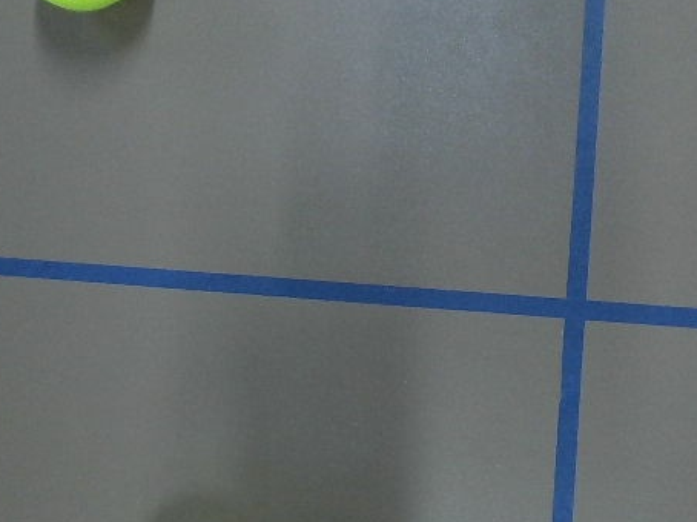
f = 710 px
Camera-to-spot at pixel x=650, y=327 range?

353 mm.

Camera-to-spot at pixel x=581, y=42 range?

374 mm.

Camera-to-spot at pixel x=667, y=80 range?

365 mm.

